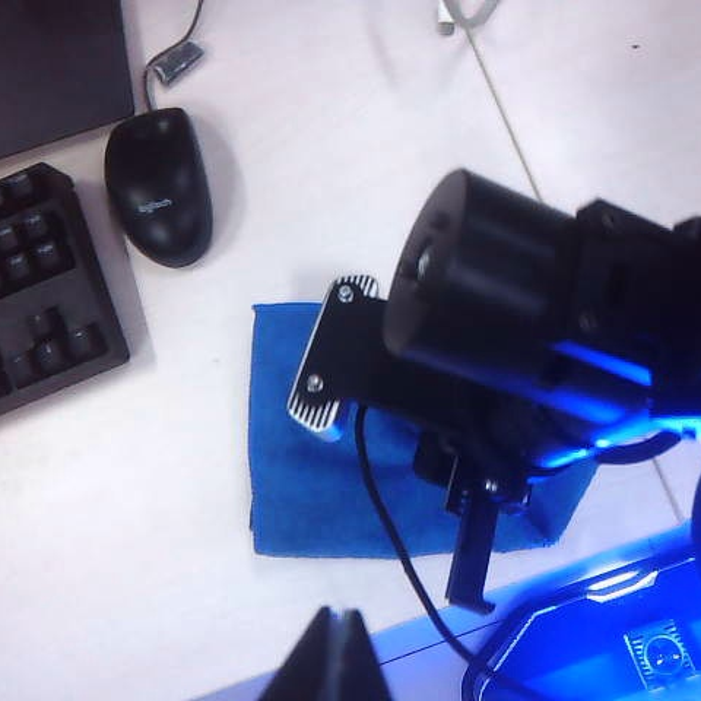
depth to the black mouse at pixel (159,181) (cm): 41.2
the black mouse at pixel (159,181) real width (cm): 6.0
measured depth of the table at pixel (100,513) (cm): 40.6
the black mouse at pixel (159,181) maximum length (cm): 10.3
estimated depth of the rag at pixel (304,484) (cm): 38.6
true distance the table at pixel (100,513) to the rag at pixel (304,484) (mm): 130
